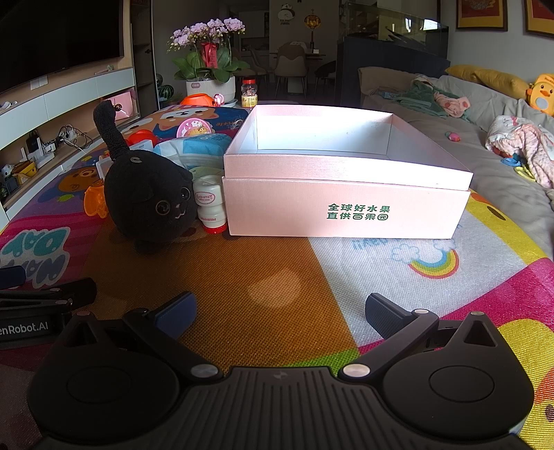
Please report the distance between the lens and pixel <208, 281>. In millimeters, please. 165 millimeters
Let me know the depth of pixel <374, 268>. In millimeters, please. 174 millimeters
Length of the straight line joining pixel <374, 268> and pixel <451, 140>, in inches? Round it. 37 inches
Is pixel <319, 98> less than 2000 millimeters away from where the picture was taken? no
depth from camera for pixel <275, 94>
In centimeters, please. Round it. 354 centimeters
